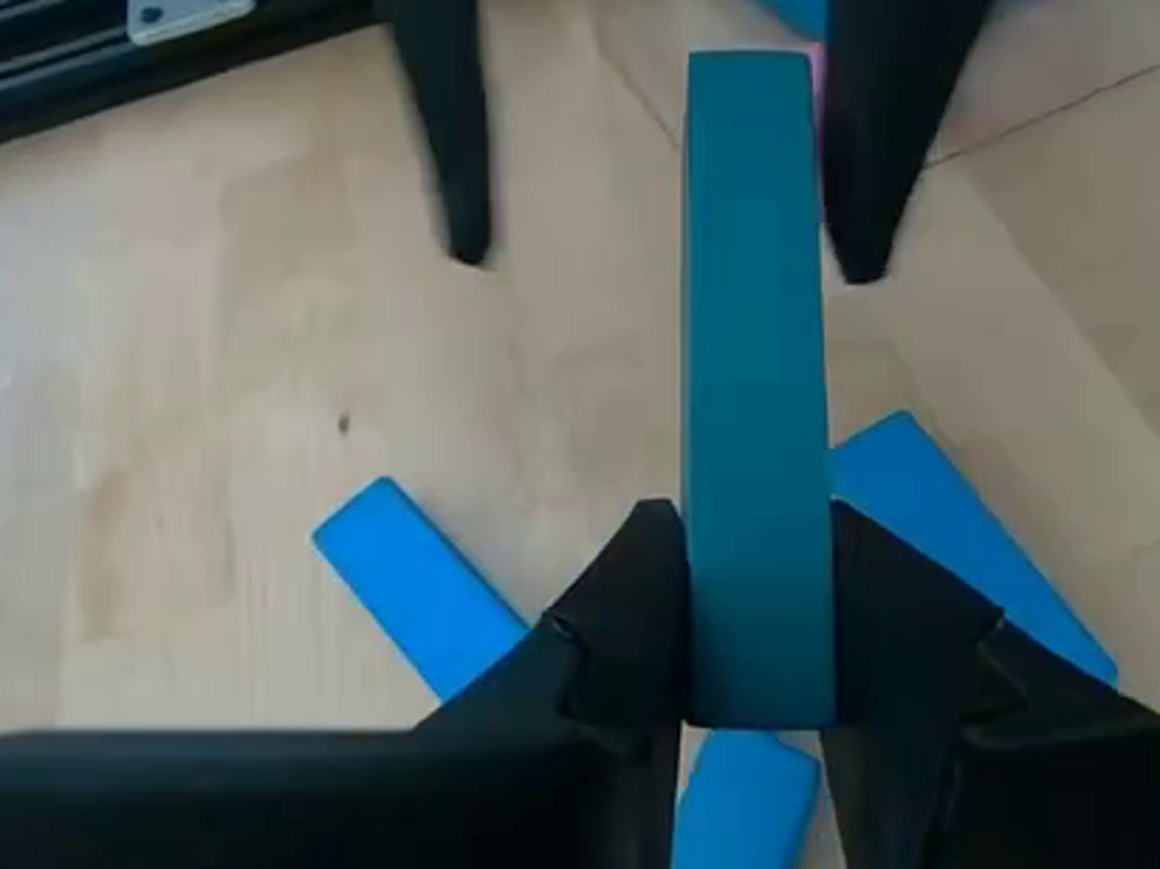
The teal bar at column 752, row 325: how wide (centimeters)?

1.4 cm.

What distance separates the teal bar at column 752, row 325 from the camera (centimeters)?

9.4 cm.

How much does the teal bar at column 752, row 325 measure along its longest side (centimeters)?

7.2 cm.

